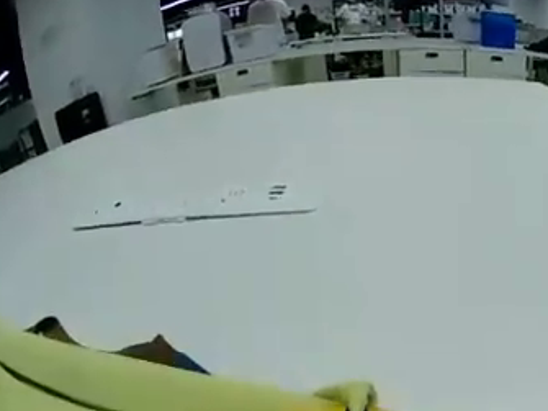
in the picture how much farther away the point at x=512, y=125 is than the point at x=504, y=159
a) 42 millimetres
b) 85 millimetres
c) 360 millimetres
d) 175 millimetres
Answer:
b
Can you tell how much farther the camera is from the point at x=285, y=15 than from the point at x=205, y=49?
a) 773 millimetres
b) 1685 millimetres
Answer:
b
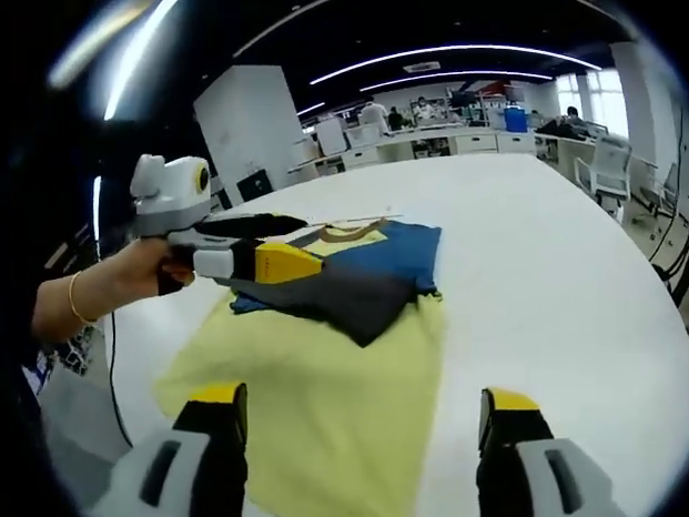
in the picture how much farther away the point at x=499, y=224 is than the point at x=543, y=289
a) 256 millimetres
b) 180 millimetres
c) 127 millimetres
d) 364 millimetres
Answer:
c
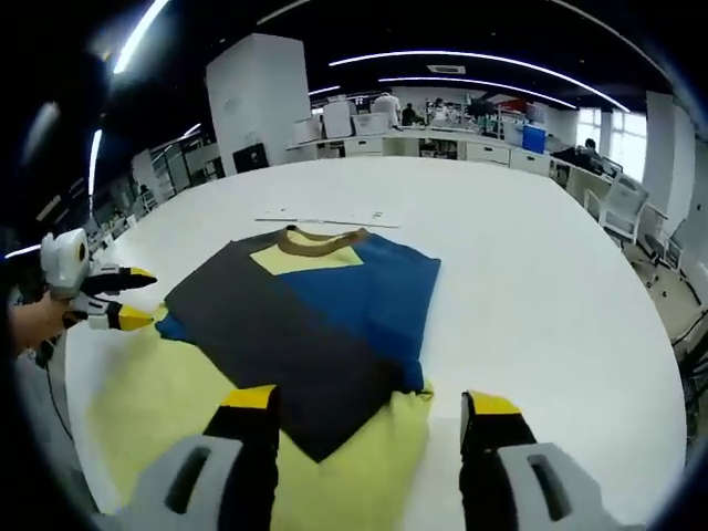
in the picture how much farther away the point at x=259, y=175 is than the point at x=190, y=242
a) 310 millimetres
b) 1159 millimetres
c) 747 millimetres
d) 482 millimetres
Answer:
d
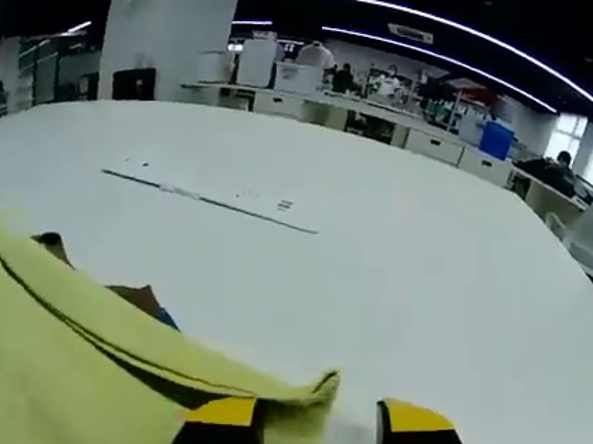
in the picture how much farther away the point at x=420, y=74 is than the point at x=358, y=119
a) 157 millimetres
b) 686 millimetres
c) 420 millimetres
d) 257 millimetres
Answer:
b
